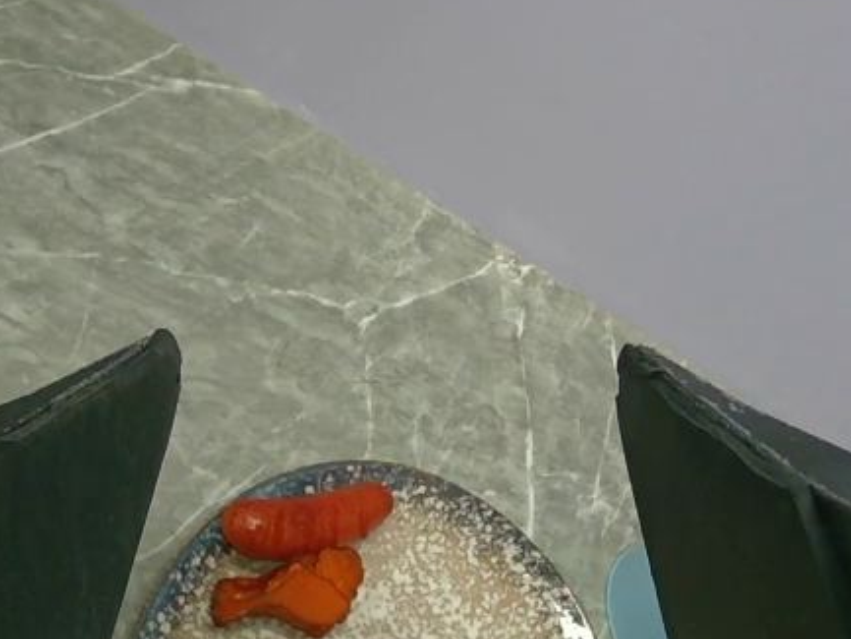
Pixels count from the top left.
I'm about to grab the red sausage at column 274, row 527. How wide is it, in centimetres?
Answer: approximately 2.7 cm
Using depth, how far is the red sausage at column 274, row 527 from the speckled plate at column 464, row 634, in centimetres?
Answer: approximately 13.2 cm
How far back from the lens is the red sausage at column 274, row 527, in centimetres?
Answer: approximately 35.7 cm
Tell me the distance from the camera to the speckled plate at column 464, row 634. I need it in centimetres.
Answer: approximately 41.2 cm
